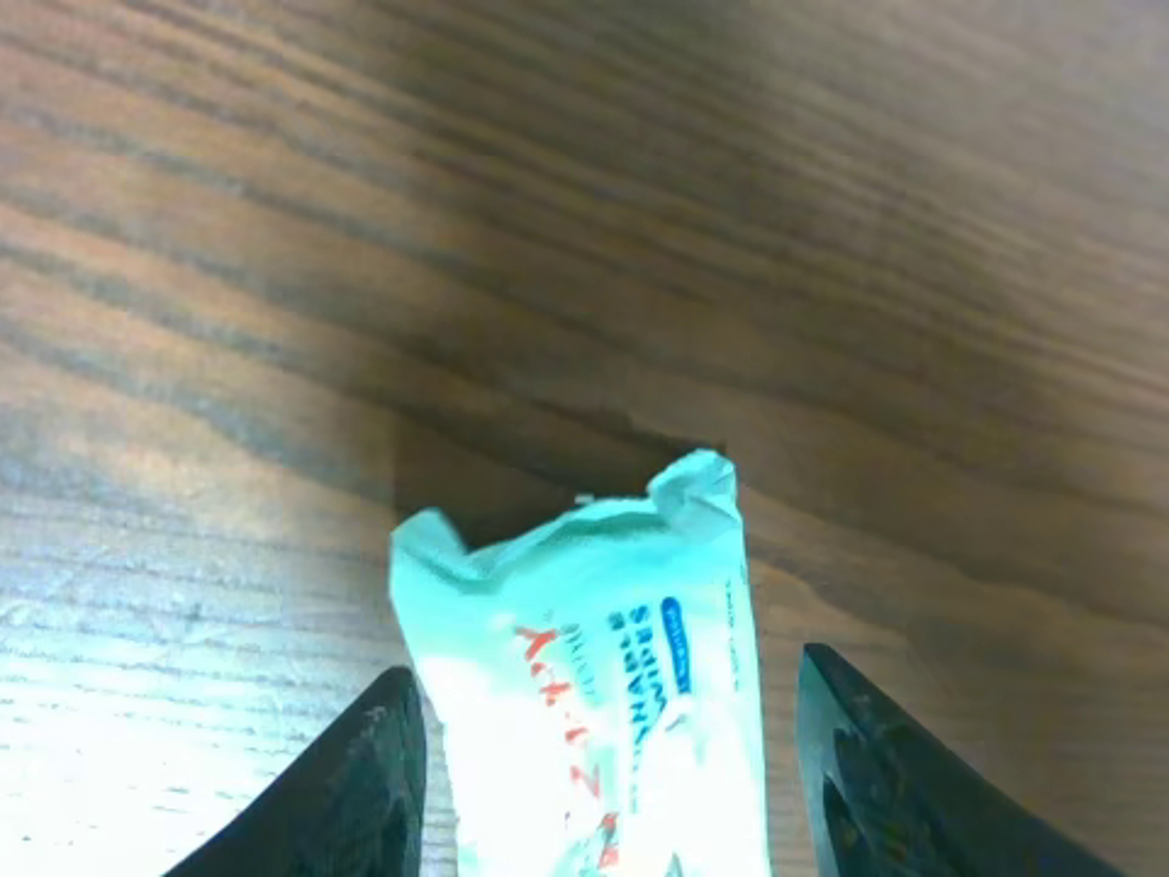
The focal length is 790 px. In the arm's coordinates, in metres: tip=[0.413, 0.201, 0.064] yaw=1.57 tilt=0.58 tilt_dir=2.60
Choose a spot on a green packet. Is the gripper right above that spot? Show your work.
Green packet: pixel (580, 634)
Where the gripper would land: (507, 654)
Offset right in the image ≈ 0.013 m
Offset up in the image ≈ 0.003 m
Image right, in the arm's axes = (cos(yaw), sin(yaw)) = (cos(1.57), sin(1.57)) = (0.001, 1.000)
Image up, in the arm's axes = (-sin(yaw), cos(yaw)) = (-1.000, 0.001)
Move = offset right * image right + offset up * image up = 0.013 * (0.001, 1.000) + 0.003 * (-1.000, 0.001) = (-0.003, 0.013) m
New position = tip + move = (0.413, 0.201) + (-0.003, 0.013) = (0.410, 0.214) m
Distance to move = sqrt((-0.003)^2 + 0.013^2) = 0.013 m
Lined up (within 0.02 m)? 0.013 < 0.02, so yes
